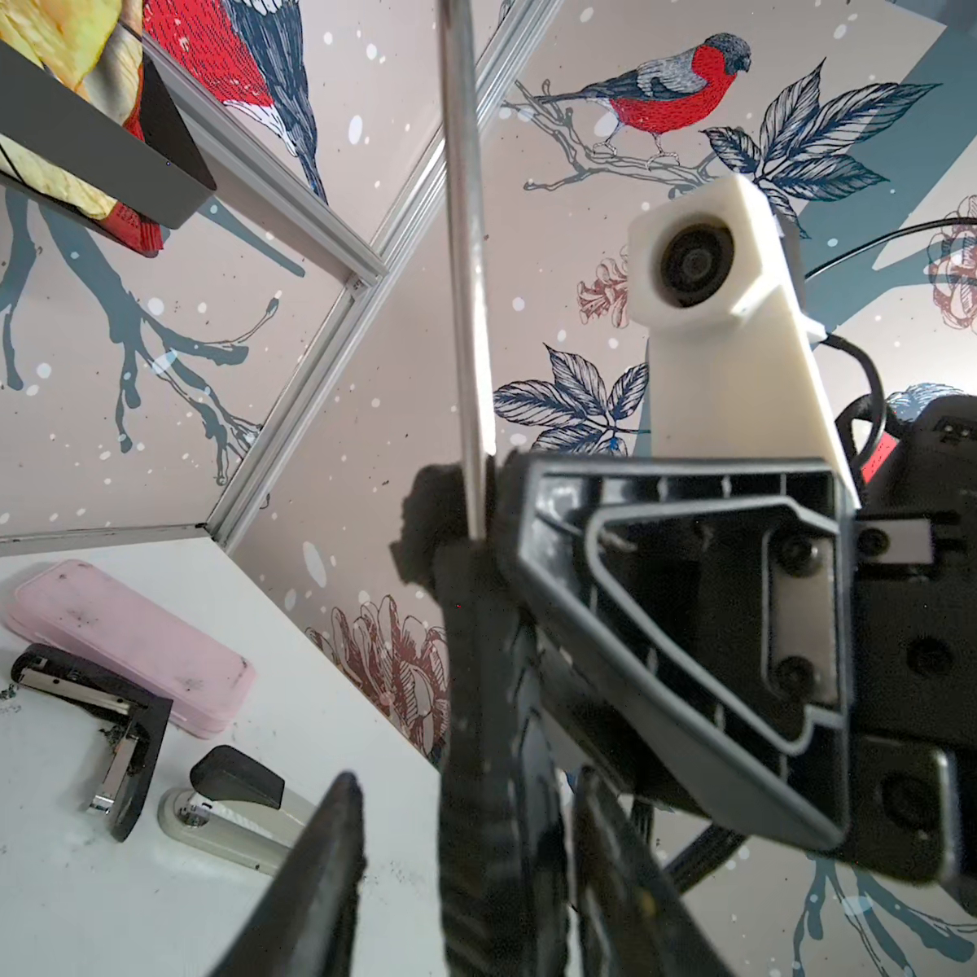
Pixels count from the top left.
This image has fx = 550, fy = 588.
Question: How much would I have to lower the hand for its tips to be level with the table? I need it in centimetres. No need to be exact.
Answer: Approximately 32 cm.

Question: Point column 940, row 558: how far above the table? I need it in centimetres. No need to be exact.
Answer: Approximately 40 cm.

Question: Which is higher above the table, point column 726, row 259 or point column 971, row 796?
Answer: Point column 726, row 259.

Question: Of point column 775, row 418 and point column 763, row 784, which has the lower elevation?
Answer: Point column 763, row 784.

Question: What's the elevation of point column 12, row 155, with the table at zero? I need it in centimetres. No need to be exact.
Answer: Approximately 33 cm.

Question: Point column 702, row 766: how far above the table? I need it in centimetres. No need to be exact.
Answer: Approximately 35 cm.

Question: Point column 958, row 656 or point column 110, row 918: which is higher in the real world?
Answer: Point column 958, row 656.

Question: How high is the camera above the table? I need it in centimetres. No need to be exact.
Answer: Approximately 38 cm.

